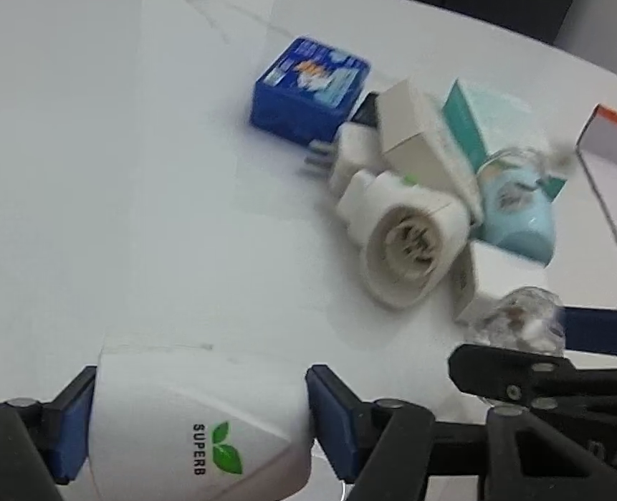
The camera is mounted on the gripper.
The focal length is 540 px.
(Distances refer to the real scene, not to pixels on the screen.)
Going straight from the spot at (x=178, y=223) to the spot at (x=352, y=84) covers 0.153 m.
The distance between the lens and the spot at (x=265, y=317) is 0.243 m.
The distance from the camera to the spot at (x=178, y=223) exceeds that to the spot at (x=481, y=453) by 0.171 m.
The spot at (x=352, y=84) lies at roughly 0.340 m from the camera.
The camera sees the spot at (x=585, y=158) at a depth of 0.445 m.
